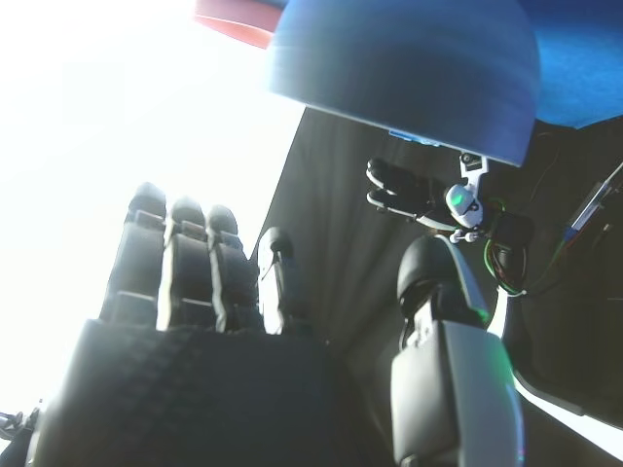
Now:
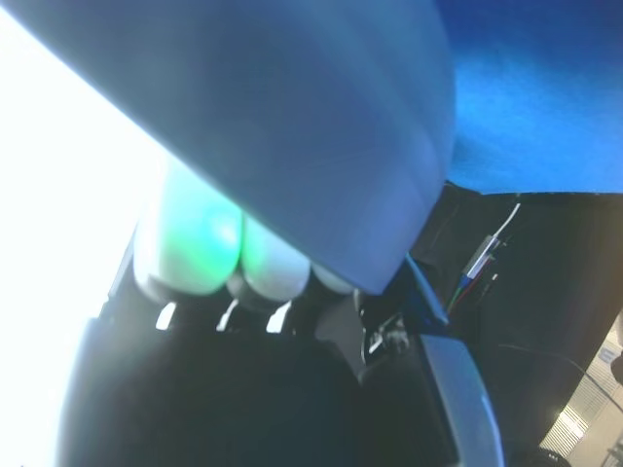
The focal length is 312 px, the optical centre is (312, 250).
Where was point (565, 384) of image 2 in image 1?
out of view
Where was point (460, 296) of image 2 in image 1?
[563, 248]
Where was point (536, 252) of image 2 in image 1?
out of view
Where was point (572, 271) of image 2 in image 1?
out of view
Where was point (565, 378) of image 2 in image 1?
out of view
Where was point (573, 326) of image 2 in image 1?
out of view
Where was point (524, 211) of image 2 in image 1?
out of view
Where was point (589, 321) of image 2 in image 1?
out of view
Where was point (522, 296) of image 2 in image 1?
out of view
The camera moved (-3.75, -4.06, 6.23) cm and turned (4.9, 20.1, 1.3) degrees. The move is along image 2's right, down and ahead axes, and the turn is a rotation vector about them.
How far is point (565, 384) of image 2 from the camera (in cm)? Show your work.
Match in image 1: out of view, so can't triangulate
Depth by eye ≈ 50.2 cm
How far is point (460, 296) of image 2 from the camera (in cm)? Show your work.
Match in image 1: (563, 248)
Lens distortion: too large to triangulate
Depth by eye ≈ 50.5 cm
